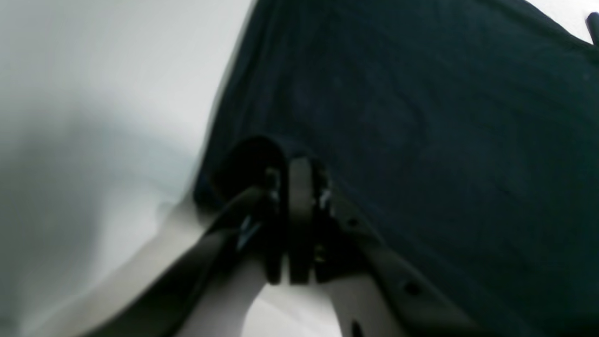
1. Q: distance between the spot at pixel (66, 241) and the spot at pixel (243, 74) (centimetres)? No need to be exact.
15 centimetres
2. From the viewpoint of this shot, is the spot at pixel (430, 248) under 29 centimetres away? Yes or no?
Yes
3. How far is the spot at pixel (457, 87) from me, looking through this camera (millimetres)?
275 millimetres
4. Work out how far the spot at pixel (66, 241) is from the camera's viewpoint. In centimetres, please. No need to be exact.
16 centimetres
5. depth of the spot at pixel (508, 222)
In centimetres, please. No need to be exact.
24 centimetres
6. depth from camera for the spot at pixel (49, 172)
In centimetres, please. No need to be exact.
17 centimetres
